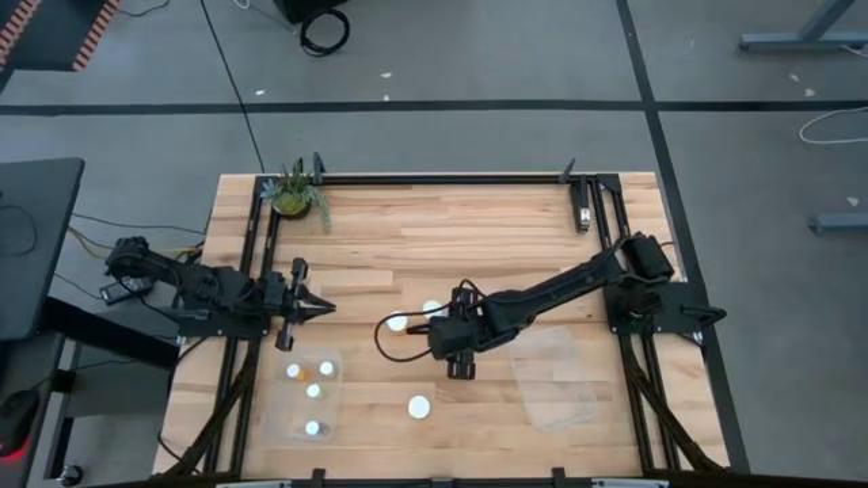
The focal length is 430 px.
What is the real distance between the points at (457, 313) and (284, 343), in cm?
33.8
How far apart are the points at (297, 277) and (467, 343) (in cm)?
37.4
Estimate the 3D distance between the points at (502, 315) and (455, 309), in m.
0.190
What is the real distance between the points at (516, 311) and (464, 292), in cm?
19.7
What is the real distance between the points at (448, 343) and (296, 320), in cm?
30.3
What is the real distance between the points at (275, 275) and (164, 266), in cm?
25.4
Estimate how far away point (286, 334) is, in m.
0.808
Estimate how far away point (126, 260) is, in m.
0.859
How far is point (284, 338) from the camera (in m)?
0.805
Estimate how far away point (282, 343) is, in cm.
80.1
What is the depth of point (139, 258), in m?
0.864
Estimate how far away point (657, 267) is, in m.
0.670
